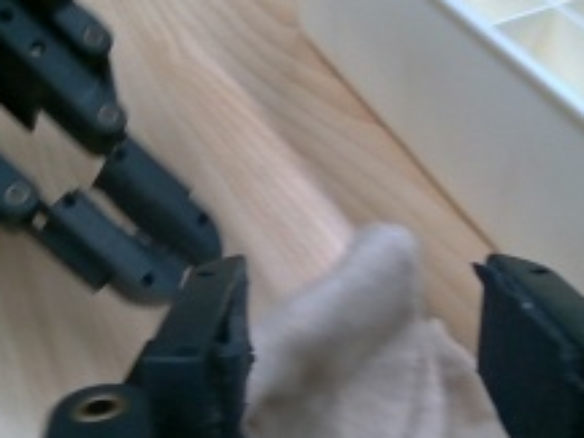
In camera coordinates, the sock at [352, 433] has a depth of 11 centimetres.
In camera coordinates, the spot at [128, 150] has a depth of 16 centimetres.
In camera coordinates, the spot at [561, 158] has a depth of 15 centimetres.
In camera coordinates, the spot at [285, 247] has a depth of 21 centimetres.
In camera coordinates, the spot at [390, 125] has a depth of 25 centimetres.
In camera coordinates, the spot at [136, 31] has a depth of 31 centimetres.
